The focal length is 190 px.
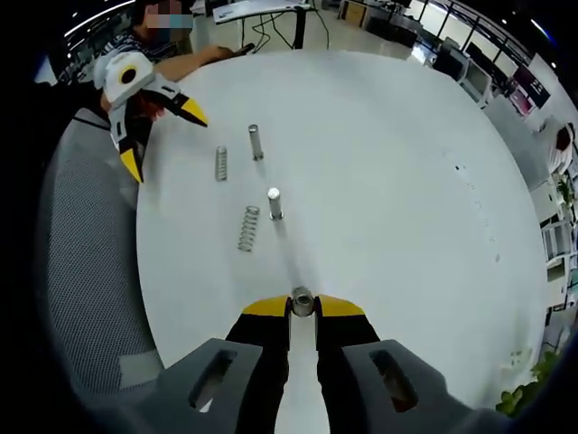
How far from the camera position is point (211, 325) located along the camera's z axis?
0.577 feet

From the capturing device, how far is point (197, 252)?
206 mm

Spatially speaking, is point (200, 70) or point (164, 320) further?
point (200, 70)

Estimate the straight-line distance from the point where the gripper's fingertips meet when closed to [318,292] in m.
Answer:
0.079

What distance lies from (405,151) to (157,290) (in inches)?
17.10

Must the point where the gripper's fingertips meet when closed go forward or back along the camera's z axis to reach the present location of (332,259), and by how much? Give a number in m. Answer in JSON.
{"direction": "forward", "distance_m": 0.087}

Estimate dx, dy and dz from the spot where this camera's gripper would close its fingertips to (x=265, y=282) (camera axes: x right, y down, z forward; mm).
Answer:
(-37, 13, 74)

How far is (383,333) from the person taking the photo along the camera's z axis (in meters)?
0.181

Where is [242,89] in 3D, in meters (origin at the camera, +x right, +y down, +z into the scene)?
(-0.110, -0.254, 0.321)

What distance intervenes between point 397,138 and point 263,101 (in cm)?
25.5

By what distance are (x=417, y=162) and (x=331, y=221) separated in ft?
0.664

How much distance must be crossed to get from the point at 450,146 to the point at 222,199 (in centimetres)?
47.0

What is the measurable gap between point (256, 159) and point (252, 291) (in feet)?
0.565

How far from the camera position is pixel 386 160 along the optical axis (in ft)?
0.891

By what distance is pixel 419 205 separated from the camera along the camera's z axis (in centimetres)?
24.7

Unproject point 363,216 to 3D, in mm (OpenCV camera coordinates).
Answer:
(86, 3, 234)

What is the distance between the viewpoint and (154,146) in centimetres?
26.3

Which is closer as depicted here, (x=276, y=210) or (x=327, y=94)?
(x=276, y=210)

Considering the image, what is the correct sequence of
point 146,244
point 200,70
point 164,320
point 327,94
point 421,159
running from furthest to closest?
point 200,70, point 327,94, point 421,159, point 146,244, point 164,320

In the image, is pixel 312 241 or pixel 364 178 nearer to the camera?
pixel 312 241

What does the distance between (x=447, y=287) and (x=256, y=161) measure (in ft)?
1.106

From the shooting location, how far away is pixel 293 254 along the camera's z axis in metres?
0.212

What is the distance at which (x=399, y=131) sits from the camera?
0.994ft

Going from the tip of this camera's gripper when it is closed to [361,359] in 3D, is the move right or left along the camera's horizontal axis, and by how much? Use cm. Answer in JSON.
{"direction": "right", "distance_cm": 1.7}

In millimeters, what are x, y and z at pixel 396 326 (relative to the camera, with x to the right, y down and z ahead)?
(123, 139, 183)

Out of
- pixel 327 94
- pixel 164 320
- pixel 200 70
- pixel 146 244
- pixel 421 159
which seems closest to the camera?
pixel 164 320

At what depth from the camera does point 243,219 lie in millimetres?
224
